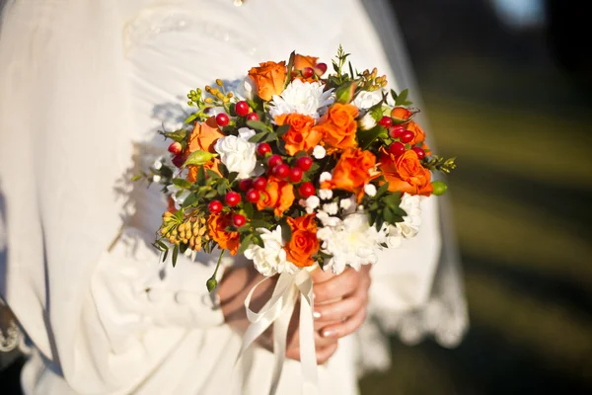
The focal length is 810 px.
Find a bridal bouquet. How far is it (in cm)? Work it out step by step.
Location: (296, 173)
Edges: (166, 194), (453, 161)
Apparent size = √((453 − 166)² + (194 − 161)²) = 289 px
True size ≈ 24.9 cm
Distance from the camera = focal length × true size / apparent size = 810 × 24.9 / 289 = 69.8 cm
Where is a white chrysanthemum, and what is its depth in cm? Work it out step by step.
Location: (351, 243)
Edges: (323, 251), (384, 233)
Apparent size = √((384 − 323)² + (251 − 233)²) = 64 px
True size ≈ 5.5 cm
Distance from the camera = focal length × true size / apparent size = 810 × 5.5 / 64 = 69.6 cm
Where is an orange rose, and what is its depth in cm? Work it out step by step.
Location: (353, 172)
Edges: (330, 189), (373, 154)
Apparent size = √((373 − 330)² + (189 − 154)²) = 55 px
True size ≈ 4.6 cm
Distance from the camera = focal length × true size / apparent size = 810 × 4.6 / 55 = 67.7 cm
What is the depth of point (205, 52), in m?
0.81
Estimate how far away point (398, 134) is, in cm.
70.2
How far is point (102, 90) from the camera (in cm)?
78.6
